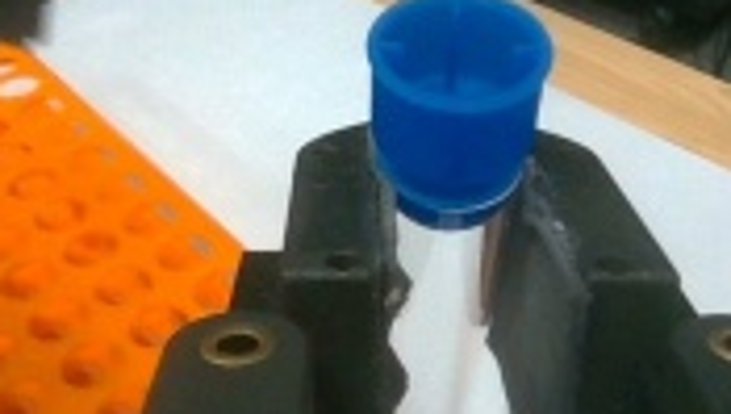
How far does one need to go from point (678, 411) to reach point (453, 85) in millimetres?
32

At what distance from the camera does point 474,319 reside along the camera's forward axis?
9.2 cm

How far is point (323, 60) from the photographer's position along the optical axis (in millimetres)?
483

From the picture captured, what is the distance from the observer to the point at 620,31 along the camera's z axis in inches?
64.49

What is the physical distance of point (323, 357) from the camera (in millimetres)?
78

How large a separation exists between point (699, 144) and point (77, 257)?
1.006ft

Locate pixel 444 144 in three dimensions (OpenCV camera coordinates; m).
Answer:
(0.007, -0.005, 0.075)

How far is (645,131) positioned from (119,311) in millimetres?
263

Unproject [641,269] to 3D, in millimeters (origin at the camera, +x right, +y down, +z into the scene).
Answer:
(23, 5, 75)

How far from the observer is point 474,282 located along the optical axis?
0.089 m

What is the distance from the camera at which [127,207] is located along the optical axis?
0.315 meters

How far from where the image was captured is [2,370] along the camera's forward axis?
0.260m

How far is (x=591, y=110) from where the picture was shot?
0.441m

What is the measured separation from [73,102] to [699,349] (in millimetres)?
334

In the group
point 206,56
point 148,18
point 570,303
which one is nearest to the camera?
point 570,303

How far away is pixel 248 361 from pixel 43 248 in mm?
251

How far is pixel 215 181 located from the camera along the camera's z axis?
15.92 inches

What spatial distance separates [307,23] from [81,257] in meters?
0.250

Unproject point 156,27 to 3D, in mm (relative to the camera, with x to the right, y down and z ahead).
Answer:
(-120, -103, 513)

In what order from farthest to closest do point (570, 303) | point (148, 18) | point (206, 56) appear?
point (148, 18) > point (206, 56) > point (570, 303)

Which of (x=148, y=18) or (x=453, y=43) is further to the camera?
(x=148, y=18)

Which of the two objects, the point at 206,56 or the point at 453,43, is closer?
the point at 453,43
